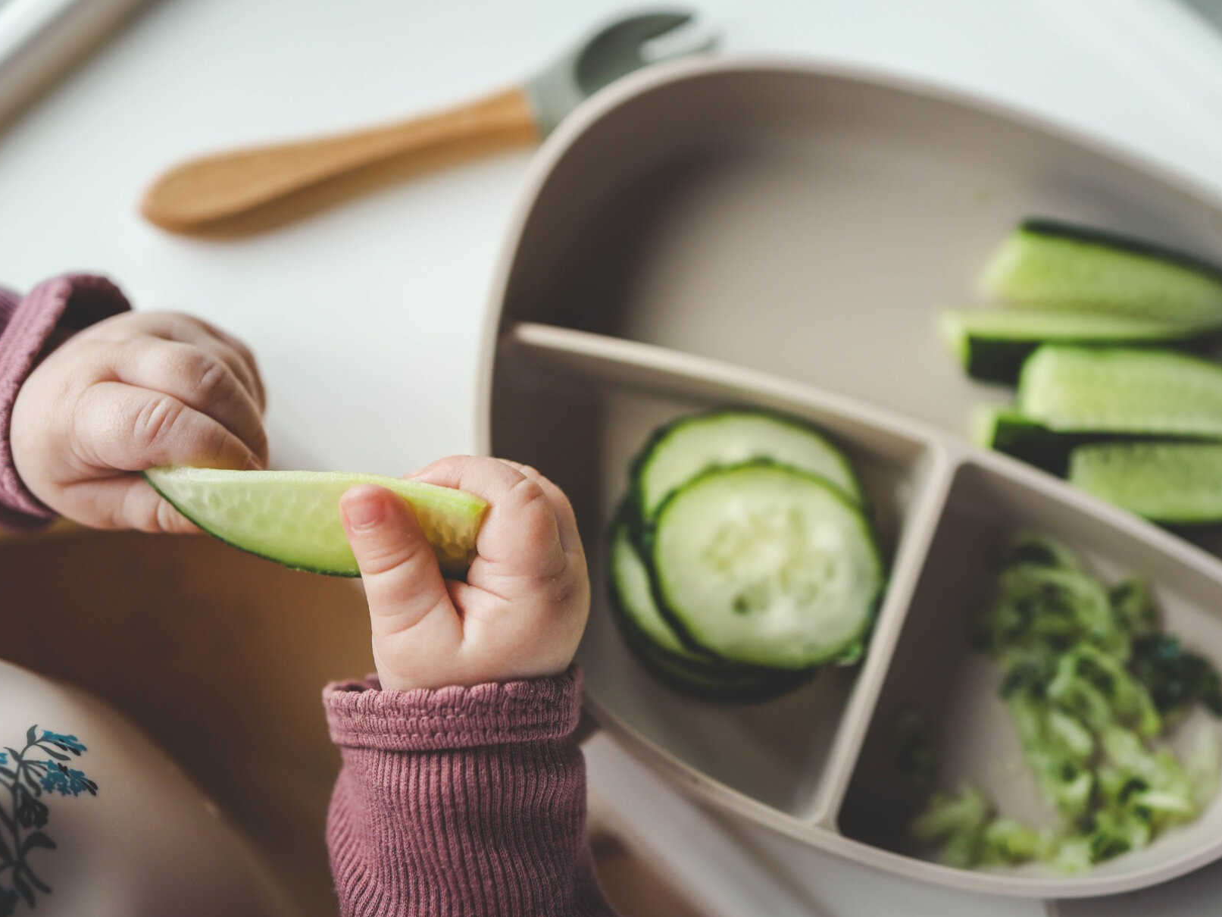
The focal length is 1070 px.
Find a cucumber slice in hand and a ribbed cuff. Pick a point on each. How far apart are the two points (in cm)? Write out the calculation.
Cucumber slice in hand: at (310, 514), depth ≈ 21.4 cm
Ribbed cuff: at (453, 712), depth ≈ 22.6 cm
Difference across the image ≈ 5.0 cm
Depth difference = 22.6 - 21.4 = 1.2 cm
Total distance = √(difference across the image² + depth difference²) = √(5.0² + 1.2²) = 5.1 cm
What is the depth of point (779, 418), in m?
0.335
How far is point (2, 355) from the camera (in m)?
0.266
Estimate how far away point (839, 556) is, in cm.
31.6
